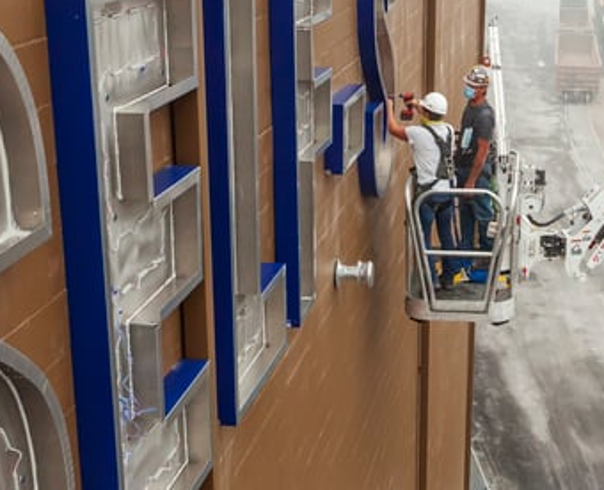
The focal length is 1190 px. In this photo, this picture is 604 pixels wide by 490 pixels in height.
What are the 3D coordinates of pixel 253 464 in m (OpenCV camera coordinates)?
(-0.22, 1.00, 5.40)

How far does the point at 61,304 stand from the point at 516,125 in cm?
3650

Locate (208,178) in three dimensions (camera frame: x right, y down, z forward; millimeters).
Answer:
(-361, -257, 4612)

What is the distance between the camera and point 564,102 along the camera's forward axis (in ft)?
127

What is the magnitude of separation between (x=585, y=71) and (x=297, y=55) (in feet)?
113

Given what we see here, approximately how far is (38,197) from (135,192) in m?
0.68

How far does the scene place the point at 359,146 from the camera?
25.5 feet

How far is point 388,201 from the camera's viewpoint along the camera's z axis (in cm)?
982

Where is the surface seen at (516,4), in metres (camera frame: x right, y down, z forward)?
(7.59, -8.54, 43.30)

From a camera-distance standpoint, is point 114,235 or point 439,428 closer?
point 114,235

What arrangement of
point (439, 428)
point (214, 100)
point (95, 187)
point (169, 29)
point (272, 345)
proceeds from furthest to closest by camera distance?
1. point (439, 428)
2. point (272, 345)
3. point (214, 100)
4. point (169, 29)
5. point (95, 187)

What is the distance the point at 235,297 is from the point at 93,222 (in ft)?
5.56

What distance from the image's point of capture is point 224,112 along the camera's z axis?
4611 mm

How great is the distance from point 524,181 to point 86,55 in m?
10.4

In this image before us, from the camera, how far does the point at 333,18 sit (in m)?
6.94

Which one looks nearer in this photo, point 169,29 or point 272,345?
point 169,29

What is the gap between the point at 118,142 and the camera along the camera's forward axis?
3.47m

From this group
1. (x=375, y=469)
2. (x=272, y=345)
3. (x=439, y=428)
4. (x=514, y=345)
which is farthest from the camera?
(x=514, y=345)

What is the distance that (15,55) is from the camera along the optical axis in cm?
274

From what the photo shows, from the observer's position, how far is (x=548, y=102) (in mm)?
38787

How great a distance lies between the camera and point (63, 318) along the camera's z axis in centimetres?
328

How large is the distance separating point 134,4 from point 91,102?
0.58m
